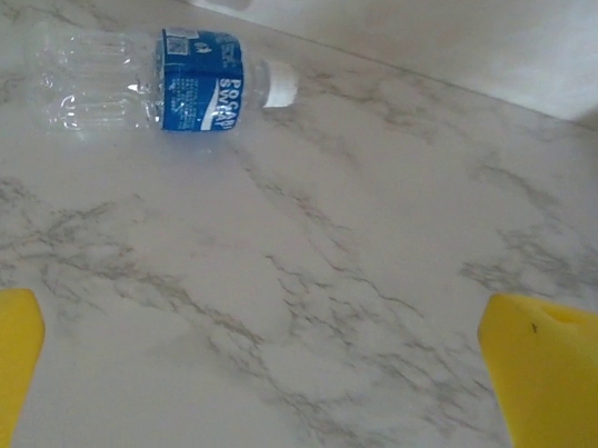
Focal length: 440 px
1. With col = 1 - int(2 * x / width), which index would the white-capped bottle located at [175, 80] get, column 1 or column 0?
Column 1
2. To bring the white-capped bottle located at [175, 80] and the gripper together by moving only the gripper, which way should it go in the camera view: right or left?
Left
